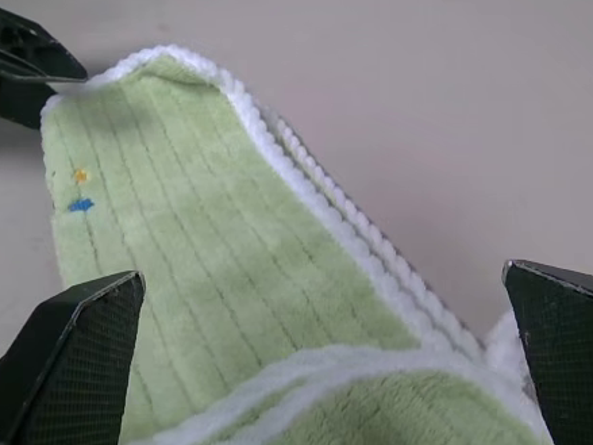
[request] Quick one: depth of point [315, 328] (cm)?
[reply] 18.3
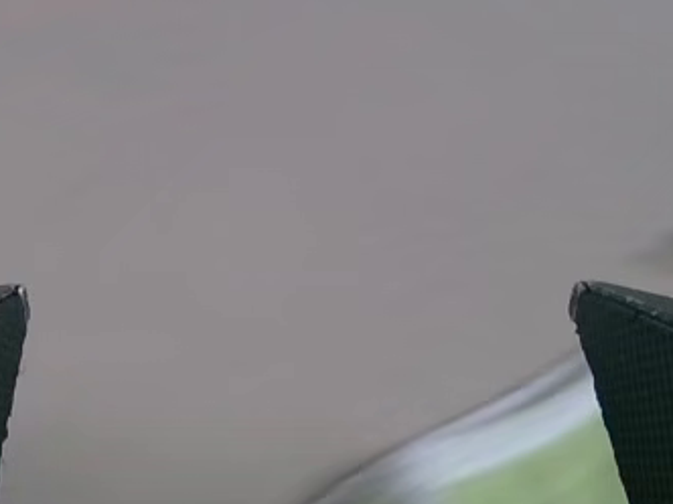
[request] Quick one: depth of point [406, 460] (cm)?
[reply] 18.6
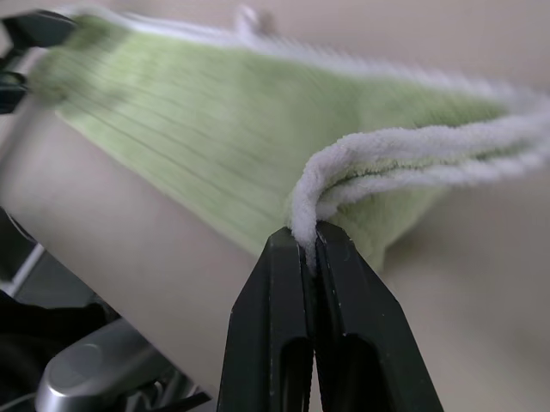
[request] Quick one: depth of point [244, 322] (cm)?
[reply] 6.2
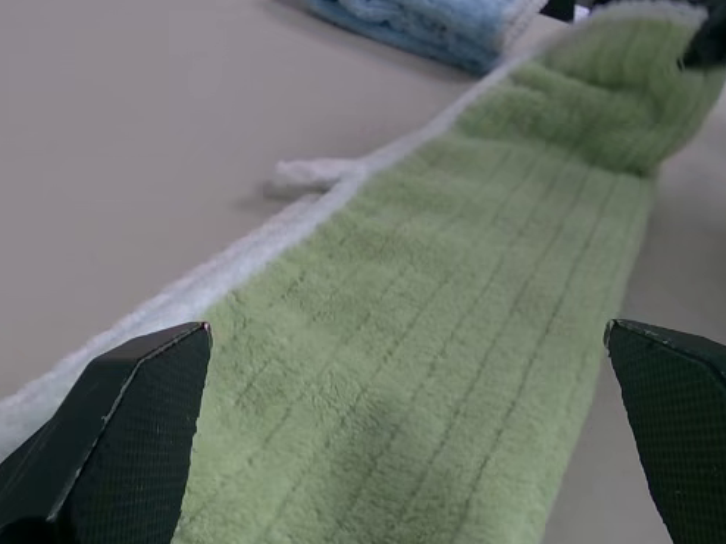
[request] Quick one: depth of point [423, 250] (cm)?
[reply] 20.3
